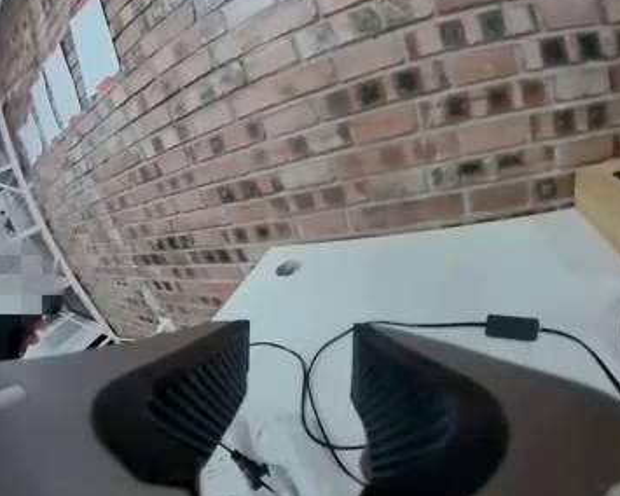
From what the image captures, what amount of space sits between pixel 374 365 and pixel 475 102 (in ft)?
1.50

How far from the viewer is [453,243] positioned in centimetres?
44.6

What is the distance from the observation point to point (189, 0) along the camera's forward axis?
381 millimetres

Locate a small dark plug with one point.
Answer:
(250,470)

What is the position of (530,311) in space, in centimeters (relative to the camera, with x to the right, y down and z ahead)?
(27.0, 8.9, 27.7)

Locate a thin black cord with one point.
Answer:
(427, 325)

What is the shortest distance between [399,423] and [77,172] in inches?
50.91

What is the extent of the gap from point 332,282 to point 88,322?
224.6 cm

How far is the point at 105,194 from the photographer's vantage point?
832 mm

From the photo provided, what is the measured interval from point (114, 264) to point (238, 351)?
132.7 cm

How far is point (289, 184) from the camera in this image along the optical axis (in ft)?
1.82

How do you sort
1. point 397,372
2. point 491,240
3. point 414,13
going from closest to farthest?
point 397,372 → point 414,13 → point 491,240

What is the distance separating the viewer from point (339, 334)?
36.9cm

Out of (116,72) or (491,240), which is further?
(116,72)

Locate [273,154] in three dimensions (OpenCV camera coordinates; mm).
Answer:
(-78, -195, 527)

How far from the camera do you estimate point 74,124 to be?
708 millimetres

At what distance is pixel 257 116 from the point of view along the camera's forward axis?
490 millimetres

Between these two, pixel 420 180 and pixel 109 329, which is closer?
pixel 420 180

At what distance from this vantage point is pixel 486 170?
1.342ft
